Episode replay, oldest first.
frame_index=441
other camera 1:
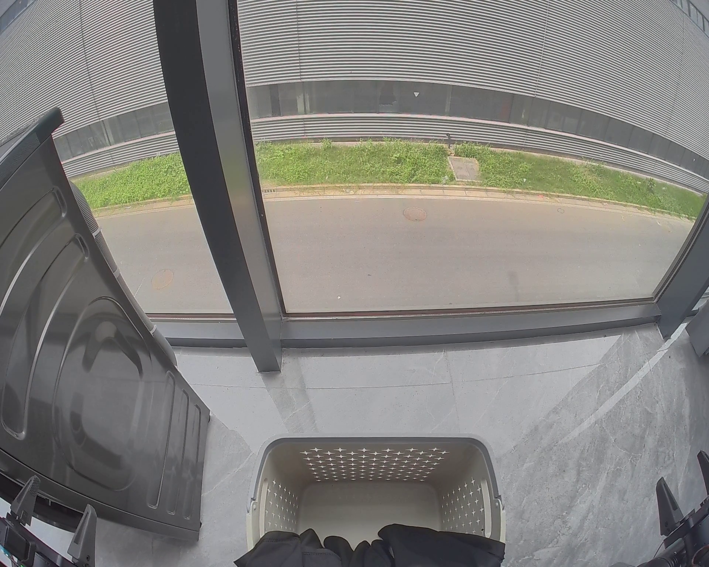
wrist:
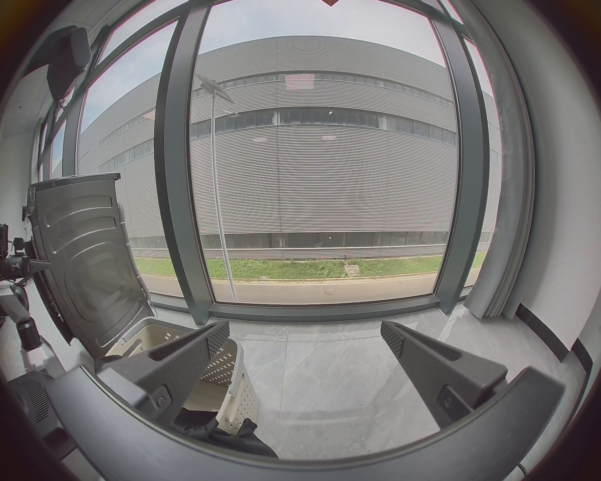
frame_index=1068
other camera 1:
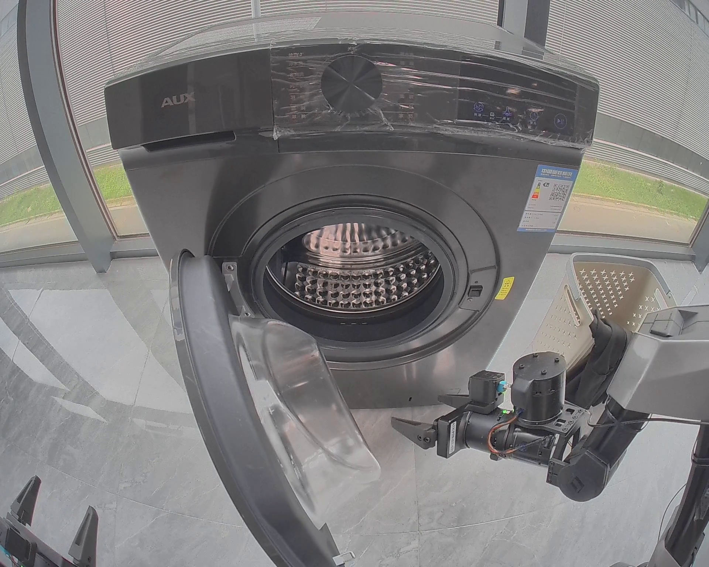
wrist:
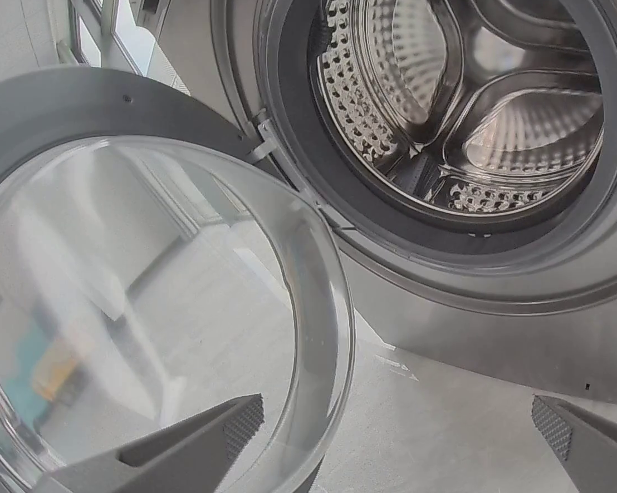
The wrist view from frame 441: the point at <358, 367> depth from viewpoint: 55.3 cm
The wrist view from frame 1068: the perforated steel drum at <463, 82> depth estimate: 37.6 cm
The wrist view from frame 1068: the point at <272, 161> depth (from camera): 34.0 cm
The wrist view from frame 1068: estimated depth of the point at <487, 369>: 37.6 cm
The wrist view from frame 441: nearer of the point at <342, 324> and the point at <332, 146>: the point at <332, 146>
